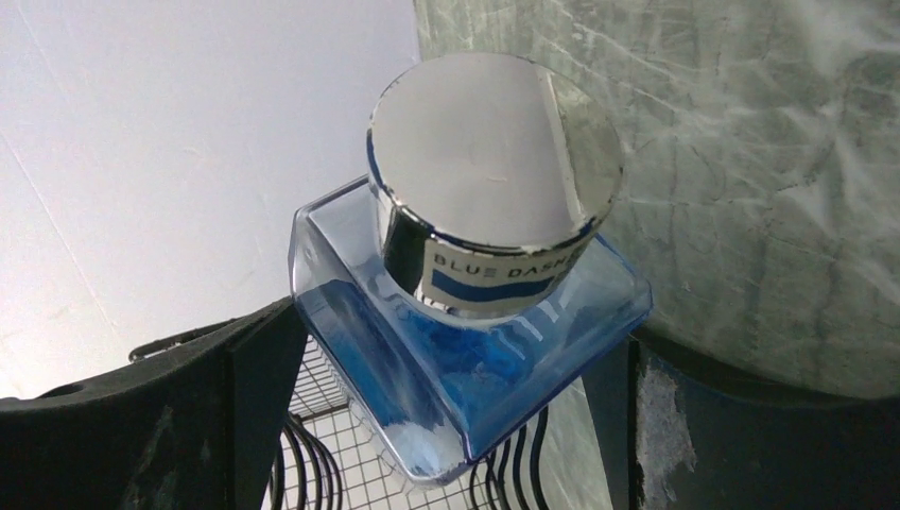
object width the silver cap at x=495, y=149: 3.9 cm
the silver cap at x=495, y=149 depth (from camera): 7.3 cm
